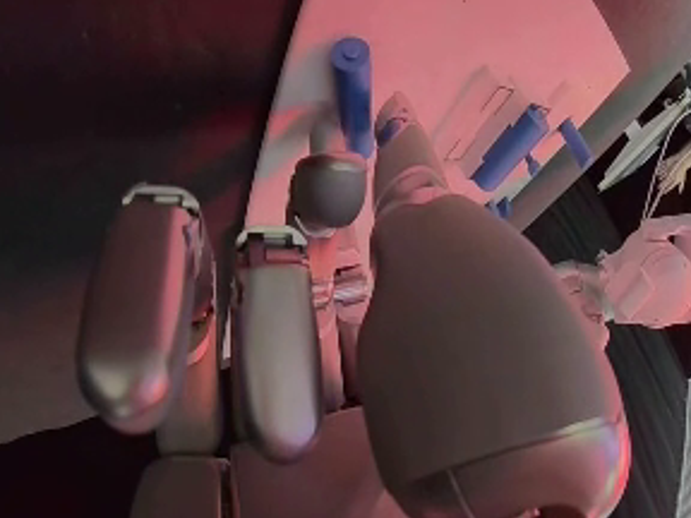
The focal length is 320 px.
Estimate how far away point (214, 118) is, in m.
0.110
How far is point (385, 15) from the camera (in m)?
0.112
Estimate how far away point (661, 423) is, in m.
1.514
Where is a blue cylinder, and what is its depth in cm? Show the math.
Pixel: (529, 130)
Endpoints: (476, 183), (545, 113)
Size in the image = √((545 − 476)² + (183 − 113)²) = 98 px
Actual size ≈ 6.3 cm
Distance = focal length × actual size ÷ size in the image = 320 × 6.3 ÷ 98 = 20.6 cm
